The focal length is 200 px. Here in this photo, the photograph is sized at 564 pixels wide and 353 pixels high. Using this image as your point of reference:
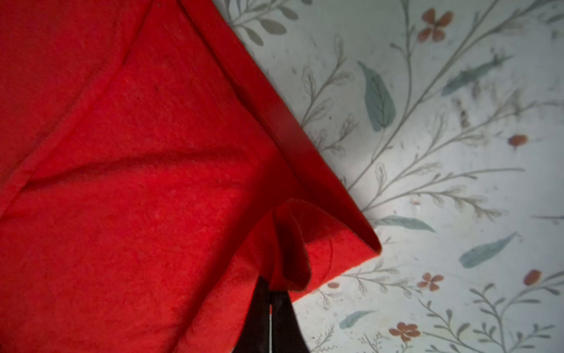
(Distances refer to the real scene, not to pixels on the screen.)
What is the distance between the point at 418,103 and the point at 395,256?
0.293 feet

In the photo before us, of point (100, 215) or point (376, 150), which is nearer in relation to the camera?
point (376, 150)

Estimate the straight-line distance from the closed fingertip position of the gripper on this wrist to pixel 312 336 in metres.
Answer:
0.109

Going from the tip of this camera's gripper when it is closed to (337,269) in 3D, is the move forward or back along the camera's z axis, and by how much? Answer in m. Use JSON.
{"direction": "forward", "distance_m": 0.041}

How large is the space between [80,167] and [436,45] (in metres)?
0.229

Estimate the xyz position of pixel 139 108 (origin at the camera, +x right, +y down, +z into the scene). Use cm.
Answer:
(-8.4, -3.8, 12.4)

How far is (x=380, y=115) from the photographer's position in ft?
0.347

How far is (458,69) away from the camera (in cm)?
9.4

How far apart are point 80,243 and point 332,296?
213mm

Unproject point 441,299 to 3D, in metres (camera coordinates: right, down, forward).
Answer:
(0.114, 0.080, 0.134)

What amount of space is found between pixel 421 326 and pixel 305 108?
6.62 inches

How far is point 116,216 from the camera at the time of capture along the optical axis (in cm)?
15.4

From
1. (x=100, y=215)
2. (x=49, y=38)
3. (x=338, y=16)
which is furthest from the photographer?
(x=100, y=215)

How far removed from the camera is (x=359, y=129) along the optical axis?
0.109m

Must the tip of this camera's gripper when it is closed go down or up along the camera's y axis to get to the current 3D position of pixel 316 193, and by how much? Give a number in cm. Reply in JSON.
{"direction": "up", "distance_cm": 3.8}

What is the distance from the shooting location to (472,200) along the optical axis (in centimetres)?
11.1

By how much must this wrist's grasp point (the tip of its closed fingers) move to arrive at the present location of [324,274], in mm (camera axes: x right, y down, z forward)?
(37, 16, 43)

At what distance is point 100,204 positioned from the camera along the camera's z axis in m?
0.151

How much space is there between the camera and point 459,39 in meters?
0.091

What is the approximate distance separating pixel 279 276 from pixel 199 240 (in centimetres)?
8.4

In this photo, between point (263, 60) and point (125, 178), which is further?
point (125, 178)

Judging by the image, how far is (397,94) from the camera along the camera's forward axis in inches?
3.99

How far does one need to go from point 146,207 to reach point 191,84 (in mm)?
91

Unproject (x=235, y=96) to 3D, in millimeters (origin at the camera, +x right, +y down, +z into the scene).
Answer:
(-21, -41, 114)

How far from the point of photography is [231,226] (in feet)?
0.462

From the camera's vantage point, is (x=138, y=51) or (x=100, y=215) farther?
(x=100, y=215)

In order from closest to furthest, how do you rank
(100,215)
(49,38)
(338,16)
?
(338,16)
(49,38)
(100,215)
